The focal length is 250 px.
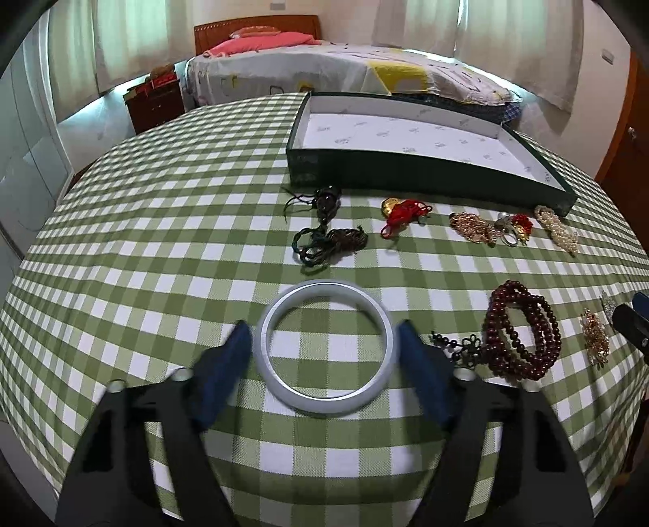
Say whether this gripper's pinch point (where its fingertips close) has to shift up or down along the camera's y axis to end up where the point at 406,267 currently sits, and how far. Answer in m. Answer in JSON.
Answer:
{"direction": "up", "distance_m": 0.031}

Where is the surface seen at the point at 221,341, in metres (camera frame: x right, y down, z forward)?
(-0.054, 0.042, 0.119)

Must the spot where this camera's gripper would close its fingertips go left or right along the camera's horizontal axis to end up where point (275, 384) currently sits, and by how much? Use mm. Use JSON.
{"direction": "left", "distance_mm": 22}

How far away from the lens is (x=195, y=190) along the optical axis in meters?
0.205

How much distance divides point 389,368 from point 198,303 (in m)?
0.110

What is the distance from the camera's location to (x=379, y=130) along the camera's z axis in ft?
0.941

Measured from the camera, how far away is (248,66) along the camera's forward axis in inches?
30.40

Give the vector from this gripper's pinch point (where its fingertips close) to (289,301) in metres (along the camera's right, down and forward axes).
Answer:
(-0.019, -0.014, 0.000)

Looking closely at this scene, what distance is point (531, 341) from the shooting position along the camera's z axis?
112mm

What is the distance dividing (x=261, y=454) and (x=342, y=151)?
0.633ft

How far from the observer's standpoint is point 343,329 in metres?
0.125

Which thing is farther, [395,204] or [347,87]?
[347,87]

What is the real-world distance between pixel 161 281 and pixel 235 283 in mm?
56

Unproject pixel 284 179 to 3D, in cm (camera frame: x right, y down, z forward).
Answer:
(-3.6, -7.2, 21.0)

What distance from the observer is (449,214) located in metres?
0.184

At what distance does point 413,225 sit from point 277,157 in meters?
0.151

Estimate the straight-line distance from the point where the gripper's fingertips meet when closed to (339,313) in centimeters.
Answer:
1.1

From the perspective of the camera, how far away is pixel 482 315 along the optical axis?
12.8 cm

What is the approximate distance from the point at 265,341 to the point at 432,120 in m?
0.386

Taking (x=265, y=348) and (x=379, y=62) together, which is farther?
(x=379, y=62)

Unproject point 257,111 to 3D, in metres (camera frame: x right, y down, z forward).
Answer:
(-0.111, -0.246, 0.348)

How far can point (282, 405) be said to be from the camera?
99 mm

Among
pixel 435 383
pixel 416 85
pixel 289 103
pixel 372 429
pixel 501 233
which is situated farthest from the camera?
pixel 416 85

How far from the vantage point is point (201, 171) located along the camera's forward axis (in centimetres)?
22.7

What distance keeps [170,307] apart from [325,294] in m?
0.094

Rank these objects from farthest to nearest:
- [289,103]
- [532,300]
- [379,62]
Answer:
[379,62] > [289,103] > [532,300]
